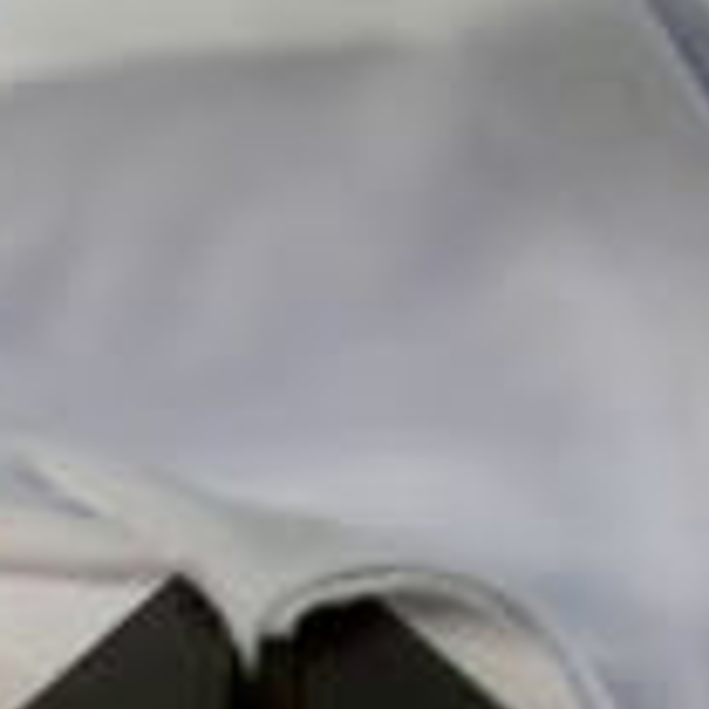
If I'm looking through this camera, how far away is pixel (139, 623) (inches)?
About 6.4 in.

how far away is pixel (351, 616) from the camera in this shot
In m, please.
About 0.166 m.

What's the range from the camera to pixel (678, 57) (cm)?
About 18.1 cm.

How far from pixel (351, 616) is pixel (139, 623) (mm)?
About 22 mm.

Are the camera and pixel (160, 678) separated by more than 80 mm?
Yes.

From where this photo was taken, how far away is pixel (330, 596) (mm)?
About 174 mm.

